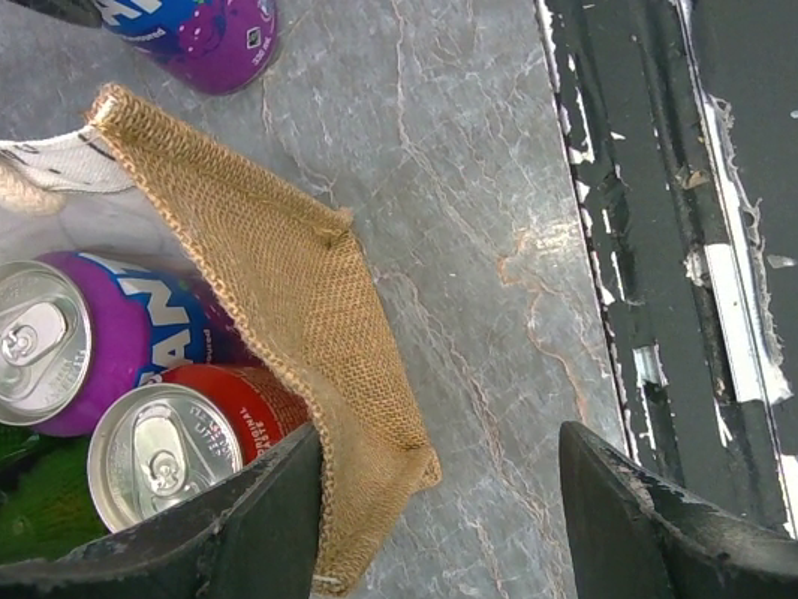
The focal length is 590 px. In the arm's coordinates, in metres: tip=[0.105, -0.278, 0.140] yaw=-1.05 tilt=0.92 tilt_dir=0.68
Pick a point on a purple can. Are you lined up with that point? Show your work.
Purple can: at (54, 337)
Where the gripper would land if lowered vertically: (502, 406)
Gap right in the image ≈ -0.130 m
Gap up in the image ≈ 0.027 m
Image right, in the arm's axes = (cos(yaw), sin(yaw)) = (cos(-1.05), sin(-1.05)) = (0.498, -0.867)
Image up, in the arm's axes = (-sin(yaw), cos(yaw)) = (0.867, 0.498)
Move = gap right × image right + gap up × image up = -0.130 × (0.498, -0.867) + 0.027 × (0.867, 0.498) = (-0.041, 0.126) m
Target = tip + move = (0.105, -0.278) + (-0.041, 0.126) = (0.064, -0.152) m
Length of the move = √((-0.041)² + 0.126²) = 0.133 m
Lined up (within 0.02 m)? 0.133 ≥ 0.02, so no
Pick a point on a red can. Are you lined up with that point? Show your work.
Red can: at (175, 451)
Where the gripper would land if lowered vertically: (502, 406)
Gap right in the image ≈ -0.085 m
Gap up in the image ≈ -0.008 m
Image right, in the arm's axes = (cos(yaw), sin(yaw)) = (cos(-1.05), sin(-1.05)) = (0.498, -0.867)
Image up, in the arm's axes = (-sin(yaw), cos(yaw)) = (0.867, 0.498)
Move = gap right × image right + gap up × image up = -0.085 × (0.498, -0.867) + (-0.008) × (0.867, 0.498) = (-0.049, 0.070) m
Target = tip + move = (0.105, -0.278) + (-0.049, 0.070) = (0.056, -0.208) m
Length of the move = √((-0.049)² + 0.070²) = 0.085 m
Lined up (within 0.02 m)? 0.085 ≥ 0.02, so no
